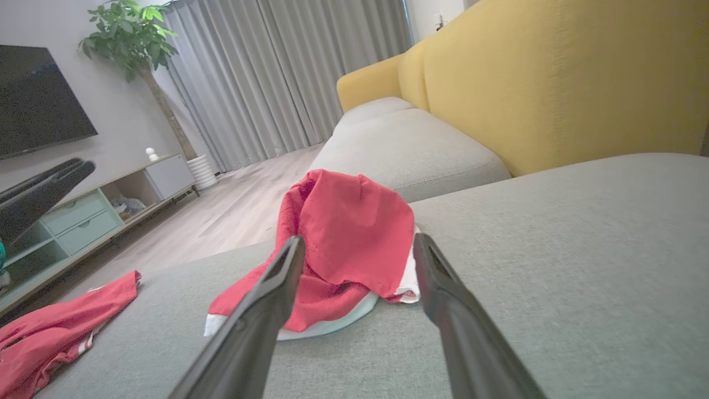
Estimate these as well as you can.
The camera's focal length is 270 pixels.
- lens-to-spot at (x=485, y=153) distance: 0.617 m
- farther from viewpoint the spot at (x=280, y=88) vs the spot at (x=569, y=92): the spot at (x=280, y=88)
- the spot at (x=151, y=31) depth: 2.580 m
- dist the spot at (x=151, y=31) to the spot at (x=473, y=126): 3.342 m
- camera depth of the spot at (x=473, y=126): 0.840 m
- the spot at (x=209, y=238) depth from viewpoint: 1.698 m
